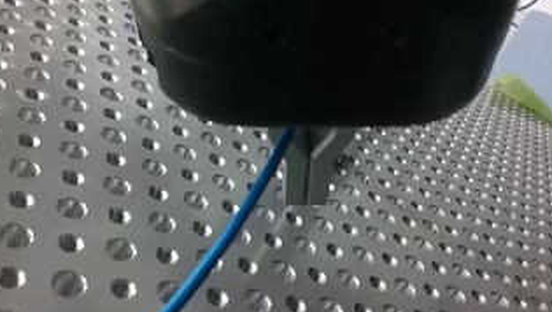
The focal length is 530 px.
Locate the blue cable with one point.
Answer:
(232,235)

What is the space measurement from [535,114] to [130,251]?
56.2 cm

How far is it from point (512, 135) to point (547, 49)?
542 millimetres

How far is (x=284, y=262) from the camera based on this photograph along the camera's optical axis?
0.612ft

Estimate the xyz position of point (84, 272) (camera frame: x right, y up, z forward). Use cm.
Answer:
(-5.1, -3.1, 14.2)

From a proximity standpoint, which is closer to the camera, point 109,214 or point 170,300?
point 170,300

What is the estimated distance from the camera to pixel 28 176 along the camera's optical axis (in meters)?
0.16

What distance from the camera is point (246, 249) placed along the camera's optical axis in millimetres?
182

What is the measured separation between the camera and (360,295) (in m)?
0.19

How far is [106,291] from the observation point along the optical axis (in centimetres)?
14.1

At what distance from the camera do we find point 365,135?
1.035 ft

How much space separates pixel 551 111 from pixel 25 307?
624 millimetres

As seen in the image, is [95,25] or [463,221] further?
[463,221]

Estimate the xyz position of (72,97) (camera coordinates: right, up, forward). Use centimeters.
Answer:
(-7.8, 2.3, 20.4)

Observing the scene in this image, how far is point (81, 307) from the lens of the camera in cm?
13.4

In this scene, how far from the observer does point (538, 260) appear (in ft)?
0.95

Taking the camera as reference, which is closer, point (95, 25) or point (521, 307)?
point (521, 307)

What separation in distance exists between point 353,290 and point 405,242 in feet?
0.18
